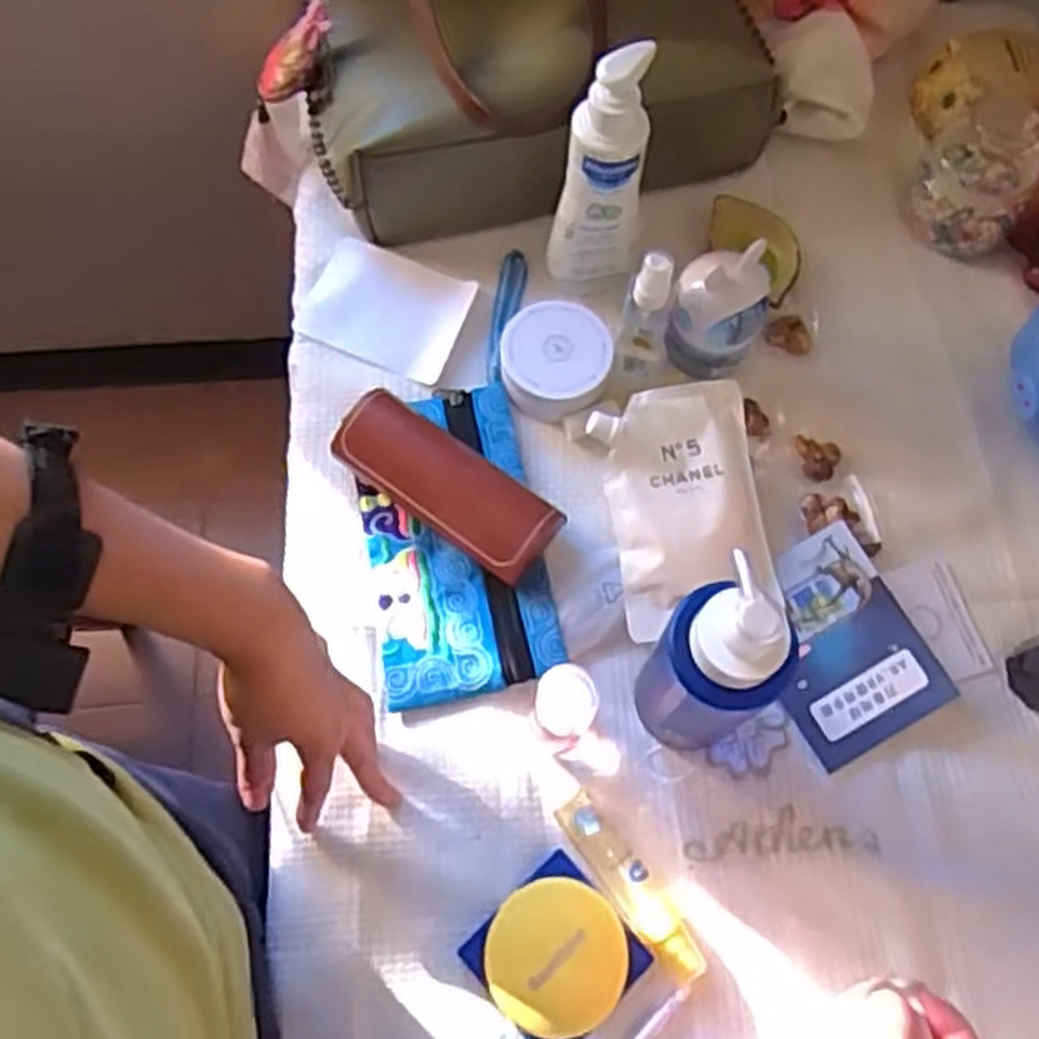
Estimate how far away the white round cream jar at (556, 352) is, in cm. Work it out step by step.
Edges: (556, 297), (556, 421)
True span: about 8.7 cm
Span in pixels = 421 - 297 = 124 px
Focal length: about 980 px
Depth = focal length * true span / span in pixels = 980 * 8.7 / 124 = 68.8 cm
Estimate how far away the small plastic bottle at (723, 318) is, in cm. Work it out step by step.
Edges: (730, 250), (705, 379)
True span: about 9.0 cm
Span in pixels = sqrt((730 - 705)^2 + (379 - 250)^2) = 131 px
Depth = focal length * true span / span in pixels = 980 * 9.0 / 131 = 67.3 cm
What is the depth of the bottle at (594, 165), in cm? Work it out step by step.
Edges: (619, 47), (587, 289)
True span: about 16.0 cm
Span in pixels = sqrt((619 - 587)^2 + (289 - 47)^2) = 244 px
Depth = focal length * true span / span in pixels = 980 * 16.0 / 244 = 64.3 cm
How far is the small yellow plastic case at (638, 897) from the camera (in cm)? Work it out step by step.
Edges: (563, 803), (700, 979)
True span: about 13.0 cm
Span in pixels = sqrt((700 - 563)^2 + (979 - 803)^2) = 223 px
Depth = focal length * true span / span in pixels = 980 * 13.0 / 223 = 57.1 cm
